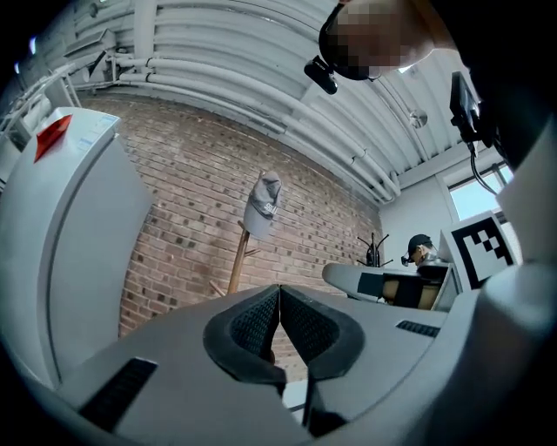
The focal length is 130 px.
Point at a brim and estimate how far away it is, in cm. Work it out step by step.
Pixel: (256, 223)
Edge pixels: (245, 214), (268, 233)
Size in the image = √((268 − 245)² + (233 − 214)²) = 30 px
True size ≈ 10.9 cm
Distance = focal length × true size / size in the image = 130 × 10.9 / 30 = 47.2 cm
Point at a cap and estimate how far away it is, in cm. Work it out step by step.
Pixel: (262, 205)
Edge pixels: (252, 235), (273, 172)
Size in the image = √((273 − 252)² + (235 − 172)²) = 66 px
True size ≈ 24.9 cm
Distance = focal length × true size / size in the image = 130 × 24.9 / 66 = 49.0 cm
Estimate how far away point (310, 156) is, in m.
1.399
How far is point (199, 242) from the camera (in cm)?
71.7
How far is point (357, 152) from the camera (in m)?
1.169
